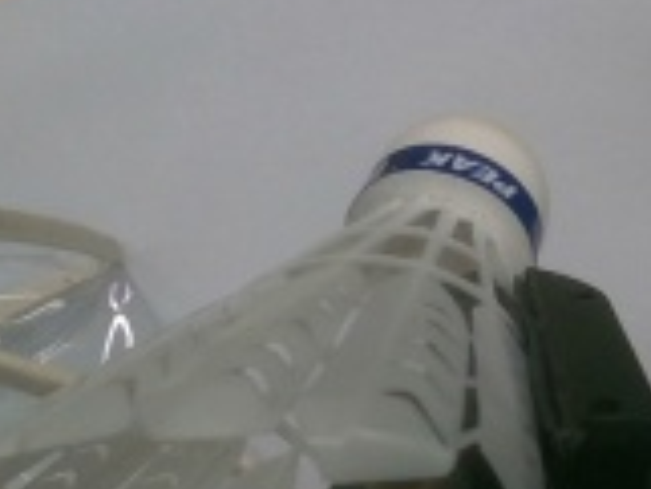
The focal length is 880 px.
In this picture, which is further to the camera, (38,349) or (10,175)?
(10,175)

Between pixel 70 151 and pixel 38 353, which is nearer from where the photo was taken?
pixel 38 353

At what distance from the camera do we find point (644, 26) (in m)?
0.465

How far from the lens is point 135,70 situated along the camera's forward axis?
407mm

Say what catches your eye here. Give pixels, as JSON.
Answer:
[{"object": "shuttlecock", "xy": [378, 337]}]

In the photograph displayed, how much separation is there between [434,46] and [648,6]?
0.431ft

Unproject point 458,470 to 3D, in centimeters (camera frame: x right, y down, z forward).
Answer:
(1.2, 2.1, 7.9)

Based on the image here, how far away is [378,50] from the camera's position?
0.432 meters

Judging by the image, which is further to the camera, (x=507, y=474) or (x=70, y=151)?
(x=70, y=151)

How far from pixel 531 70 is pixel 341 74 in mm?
99

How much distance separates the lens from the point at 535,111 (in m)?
0.433

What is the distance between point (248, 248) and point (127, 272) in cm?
5.1

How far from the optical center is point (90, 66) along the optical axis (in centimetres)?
40.5

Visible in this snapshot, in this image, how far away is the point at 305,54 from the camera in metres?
0.425

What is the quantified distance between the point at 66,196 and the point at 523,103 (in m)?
0.218

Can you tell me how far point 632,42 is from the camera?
0.460 m

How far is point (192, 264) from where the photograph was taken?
377 mm

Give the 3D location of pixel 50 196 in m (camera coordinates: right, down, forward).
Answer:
(-0.112, -0.019, 0.379)
